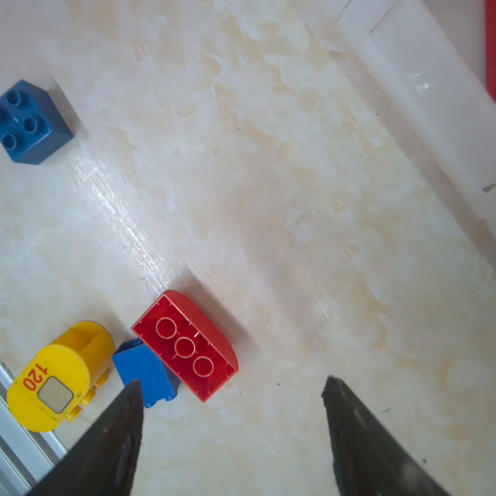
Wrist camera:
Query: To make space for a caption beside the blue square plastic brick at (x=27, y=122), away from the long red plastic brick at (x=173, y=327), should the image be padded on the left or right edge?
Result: left
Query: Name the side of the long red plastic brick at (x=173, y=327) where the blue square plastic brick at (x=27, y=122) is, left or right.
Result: left
